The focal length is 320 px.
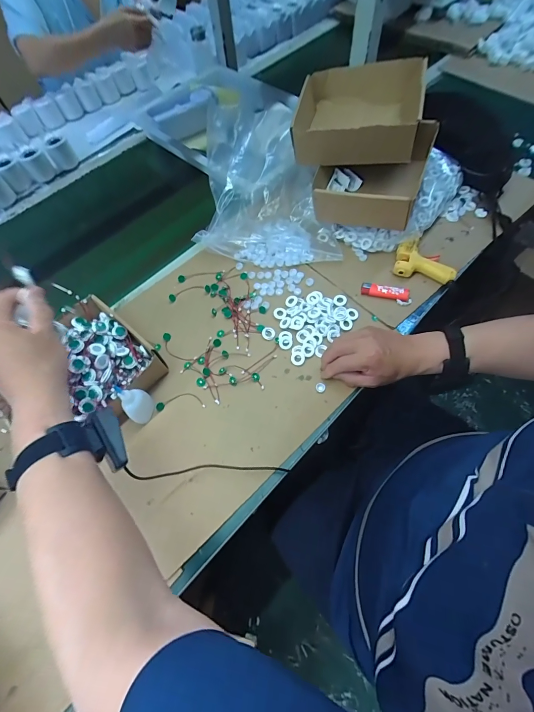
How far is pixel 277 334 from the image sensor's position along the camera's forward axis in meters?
0.556

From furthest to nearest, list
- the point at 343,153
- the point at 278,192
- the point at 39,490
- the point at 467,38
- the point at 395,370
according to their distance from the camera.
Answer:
the point at 467,38
the point at 278,192
the point at 343,153
the point at 395,370
the point at 39,490

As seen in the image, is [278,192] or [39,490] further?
[278,192]

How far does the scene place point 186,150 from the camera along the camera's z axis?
742mm

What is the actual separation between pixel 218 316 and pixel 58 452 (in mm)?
340

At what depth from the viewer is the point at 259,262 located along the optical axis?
62.6 centimetres

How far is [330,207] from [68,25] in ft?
3.335

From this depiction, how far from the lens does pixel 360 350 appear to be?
0.466m

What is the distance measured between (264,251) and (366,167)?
0.246 metres

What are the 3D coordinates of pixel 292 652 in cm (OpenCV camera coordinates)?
(7.3, 87.1, 93.7)

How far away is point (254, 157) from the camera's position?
75.1cm

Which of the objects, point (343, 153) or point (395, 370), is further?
point (343, 153)

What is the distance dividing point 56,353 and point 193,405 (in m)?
0.209

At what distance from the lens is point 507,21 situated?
0.945m

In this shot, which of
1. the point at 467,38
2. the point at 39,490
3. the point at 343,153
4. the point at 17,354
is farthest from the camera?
the point at 467,38

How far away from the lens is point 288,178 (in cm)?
66.1

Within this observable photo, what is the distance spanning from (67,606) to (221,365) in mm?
358

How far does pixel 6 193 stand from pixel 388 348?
922 mm

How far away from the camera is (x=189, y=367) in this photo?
1.784 ft

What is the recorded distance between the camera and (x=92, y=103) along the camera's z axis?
3.026ft

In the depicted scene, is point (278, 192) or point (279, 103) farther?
point (279, 103)

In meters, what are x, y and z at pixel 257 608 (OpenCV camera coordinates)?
(-0.029, 0.768, 0.971)

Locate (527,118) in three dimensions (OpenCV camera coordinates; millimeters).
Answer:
(641, -585, 785)
